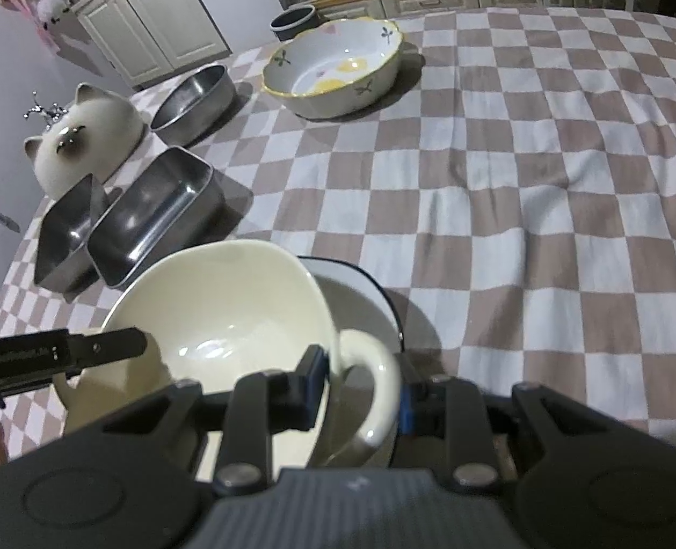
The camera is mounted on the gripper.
<question>Tell me how far into the scene pixel <220, 345> sits, measured from the camera. (Unit: centimeters)</question>
<answer>Approximately 21.9 cm.</answer>
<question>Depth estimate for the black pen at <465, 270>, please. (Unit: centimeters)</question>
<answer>I can't answer that: there isn't a black pen in the photo.</answer>
<question>How far away from the viewer does the brown-and-white checkered cloth at <544, 161> sit, in centimeters?</question>
<answer>Depth: 24.8 cm.</answer>
